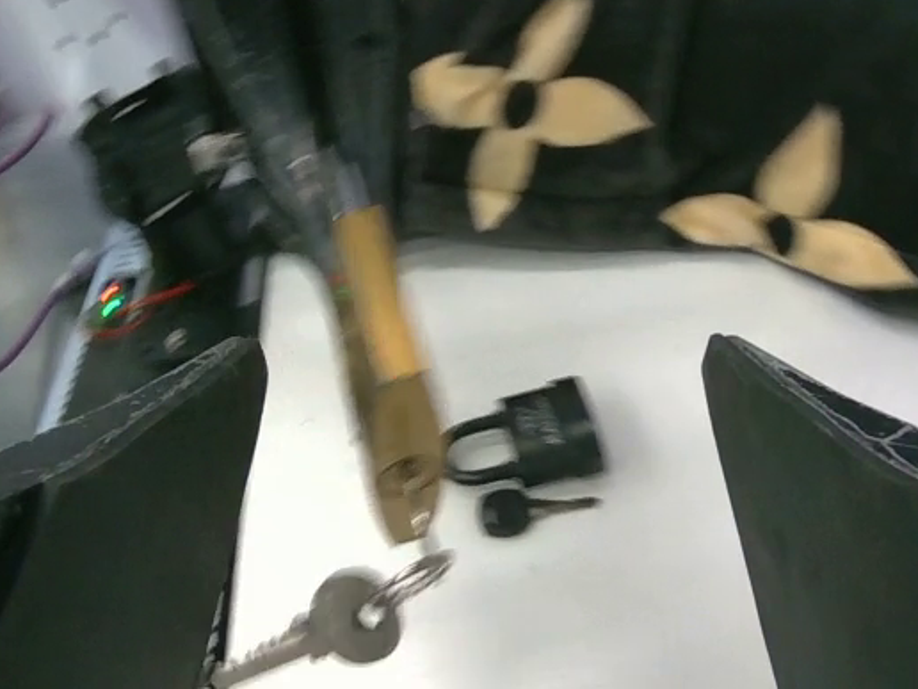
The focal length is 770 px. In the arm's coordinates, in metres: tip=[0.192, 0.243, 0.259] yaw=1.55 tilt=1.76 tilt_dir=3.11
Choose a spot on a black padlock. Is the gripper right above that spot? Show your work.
Black padlock: at (543, 431)
Where the gripper would land: below the picture
Offset right in the picture ~ 0.012 m
Offset up in the picture ~ 0.152 m
Picture right, in the arm's axes = (cos(yaw), sin(yaw)) = (cos(1.55), sin(1.55)) = (0.021, 1.000)
Picture up, in the arm's axes = (-sin(yaw), cos(yaw)) = (-1.000, 0.021)
Move = offset right * picture right + offset up * picture up = 0.012 * (0.021, 1.000) + 0.152 * (-1.000, 0.021) = (-0.152, 0.015) m
Target = tip + move = (0.192, 0.243) + (-0.152, 0.015) = (0.040, 0.258) m
Distance to move = sqrt((-0.152)**2 + 0.015**2) = 0.153 m
Lined up (within 0.02 m)? 0.153 >= 0.02, so no
